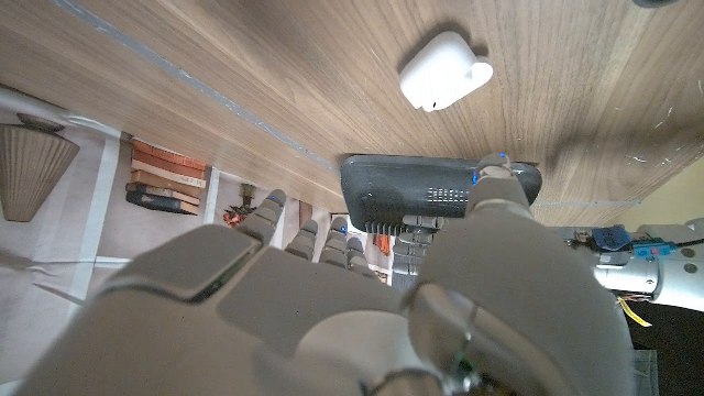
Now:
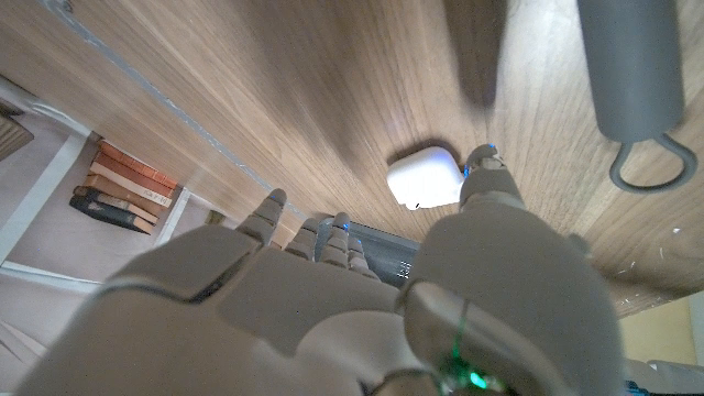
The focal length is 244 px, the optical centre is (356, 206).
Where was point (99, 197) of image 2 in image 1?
[147, 190]
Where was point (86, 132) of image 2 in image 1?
[117, 134]
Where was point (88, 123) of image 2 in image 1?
[116, 124]
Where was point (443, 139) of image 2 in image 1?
[450, 19]
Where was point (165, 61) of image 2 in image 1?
[170, 25]
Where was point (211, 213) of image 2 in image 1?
[242, 186]
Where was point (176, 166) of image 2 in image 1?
[201, 145]
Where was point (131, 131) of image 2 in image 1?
[155, 119]
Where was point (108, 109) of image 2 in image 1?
[130, 101]
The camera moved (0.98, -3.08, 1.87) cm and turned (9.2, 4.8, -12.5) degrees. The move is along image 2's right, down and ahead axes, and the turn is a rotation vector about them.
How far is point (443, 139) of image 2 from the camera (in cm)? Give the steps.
Same point in image 1: (450, 19)
Lens distortion: small, but non-square pixels can throw off triangulation
Estimated depth ≈ 17.1 cm
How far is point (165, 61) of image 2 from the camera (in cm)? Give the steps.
Same point in image 1: (170, 25)
Lens distortion: small, but non-square pixels can throw off triangulation
Estimated depth ≈ 19.0 cm
